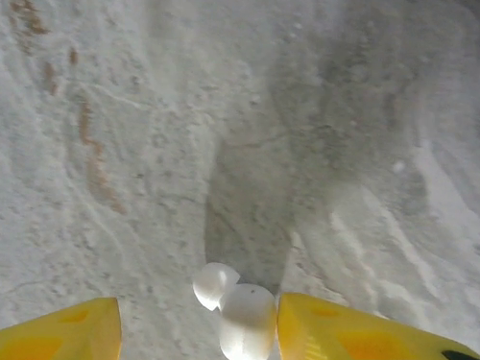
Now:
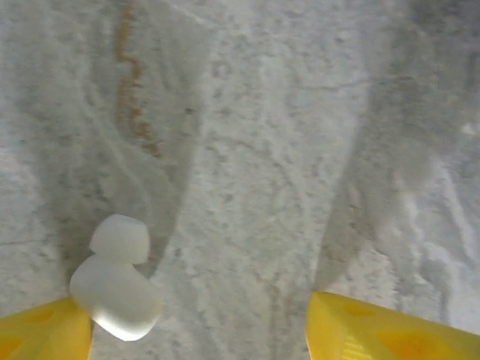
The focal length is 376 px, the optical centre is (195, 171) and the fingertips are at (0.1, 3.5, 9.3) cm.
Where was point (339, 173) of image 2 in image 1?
[276, 218]
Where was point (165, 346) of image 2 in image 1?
out of view
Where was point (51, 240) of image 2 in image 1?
[58, 280]
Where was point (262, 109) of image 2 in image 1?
[197, 169]
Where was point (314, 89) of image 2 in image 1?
[239, 147]
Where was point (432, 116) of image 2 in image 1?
[358, 159]
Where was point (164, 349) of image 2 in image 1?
out of view
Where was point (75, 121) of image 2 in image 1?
[62, 191]
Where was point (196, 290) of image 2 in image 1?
[169, 322]
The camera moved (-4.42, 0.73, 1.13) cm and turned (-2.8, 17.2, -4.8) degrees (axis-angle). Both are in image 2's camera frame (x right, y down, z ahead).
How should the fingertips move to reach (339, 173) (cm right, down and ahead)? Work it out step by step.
Same point in image 1: (276, 218)
Lens distortion: small
Without the rotation = (276, 218) rotated by (2.8, -17.2, 4.8) degrees = (158, 200)
Disparity in x = 158 - 339 = -181 px
Pixels from centre = 158 - 195 = -37 px
Depth = (focal length · move right - pixels from centre · move ahead) / disparity = (376 · (-4.42) - (-37) · 1.13) / (-181) = (-1661.92 - (-41.81)) / (-181) = -1620.11 / (-181) = 9.0 cm
Right of the camera = (x - centre x) · depth / focal length = (339 - 195) · 9.0 / 376 = 3.4 cm
Down from the camera = (y - centre y) · depth / focal length = (173 - 171) · 9.0 / 376 = 0.0 cm
Offset = (right, down, depth) - fingertips = (3.4, 0.0, 9.0) - (0.1, 3.5, 9.3) = (3.3, -3.5, -0.3) cm
If I closed now, would that point be between the fingertips? no
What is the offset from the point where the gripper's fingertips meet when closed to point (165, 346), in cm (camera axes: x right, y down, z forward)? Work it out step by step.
Same point in image 1: out of view, so can't triangulate
Estimated depth ≈ 9.7 cm
Right of the camera = (x - centre x) · depth / focal length = (165 - 195) · 9.7 / 376 = -0.8 cm
Down from the camera = (y - centre y) · depth / focal length = (346 - 171) · 9.7 / 376 = 4.5 cm
Offset = (right, down, depth) - fingertips = (-0.8, 4.5, 9.7) - (0.1, 3.5, 9.3) = (-0.9, 1.0, 0.4) cm
If I closed now, would that point be between the fingertips? maybe
